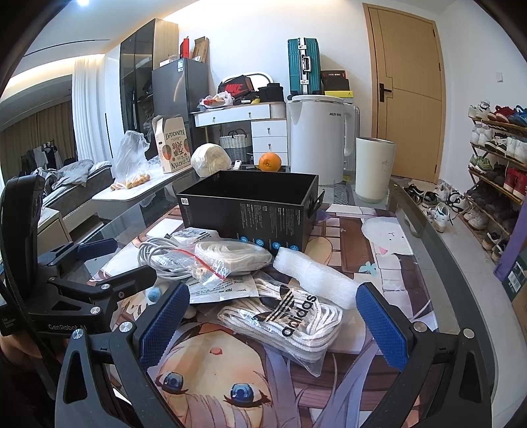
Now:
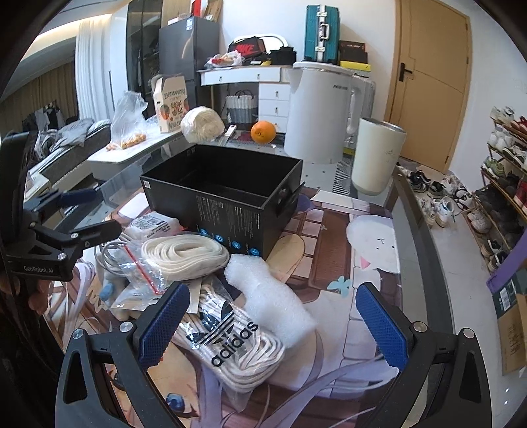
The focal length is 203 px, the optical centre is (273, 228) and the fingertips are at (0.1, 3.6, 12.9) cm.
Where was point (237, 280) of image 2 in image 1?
[288, 266]
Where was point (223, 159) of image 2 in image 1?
[247, 182]
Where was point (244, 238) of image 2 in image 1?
[285, 237]
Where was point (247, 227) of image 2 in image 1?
[289, 224]
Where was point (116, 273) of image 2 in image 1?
[165, 277]
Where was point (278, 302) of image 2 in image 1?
[329, 274]
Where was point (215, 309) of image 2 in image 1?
[273, 293]
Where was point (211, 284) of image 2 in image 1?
[261, 278]
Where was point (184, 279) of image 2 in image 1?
[241, 270]
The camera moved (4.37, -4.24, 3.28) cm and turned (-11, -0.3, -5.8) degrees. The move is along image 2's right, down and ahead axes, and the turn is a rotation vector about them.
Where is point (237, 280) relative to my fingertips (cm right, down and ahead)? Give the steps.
Same point in image 1: (288, 266)
Lens distortion: small
With the camera's turn undone = (288, 266) rotated by (11, 0.3, 5.8) degrees = (287, 228)
Disparity in y = 228 - 280 = -52 px
Pixels from centre = 228 - 228 = 0 px
Depth = (focal length × move down - pixels from centre × move ahead) / disparity = (203 × (-4.24) - 0 × 3.28) / (-52) = (-860.72 - 0) / (-52) = -860.72 / (-52) = 16.6 cm
Right of the camera ≈ -3.0 cm
Down from the camera ≈ 4.4 cm
Offset = (right, down, depth) - fingertips = (-3.0, 4.4, 16.6) - (0.1, 3.6, 12.9) = (-3.1, 0.8, 3.7) cm
Is that point where the fingertips would close? no
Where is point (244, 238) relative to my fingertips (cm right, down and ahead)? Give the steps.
Same point in image 1: (285, 237)
Lens distortion: small
With the camera's turn undone = (285, 237) rotated by (11, 0.3, 5.8) degrees = (287, 199)
Disparity in x = 287 - 244 = 43 px
Pixels from centre = 287 - 273 = 14 px
Depth = (focal length × move right - pixels from centre × move ahead) / disparity = (203 × 4.37 - 14 × 3.28) / 43 = (887.11 - 45.92) / 43 = 841.19 / 43 = 19.6 cm
Right of the camera = (x - centre x) × depth / focal length = (244 - 273) × 19.6 / 203 = -2.8 cm
Down from the camera = (y - centre y) × depth / focal length = (238 - 228) × 19.6 / 203 = 1.0 cm
Offset = (right, down, depth) - fingertips = (-2.8, 1.0, 19.6) - (0.1, 3.6, 12.9) = (-2.9, -2.6, 6.7) cm
Is that point where the fingertips would close? no
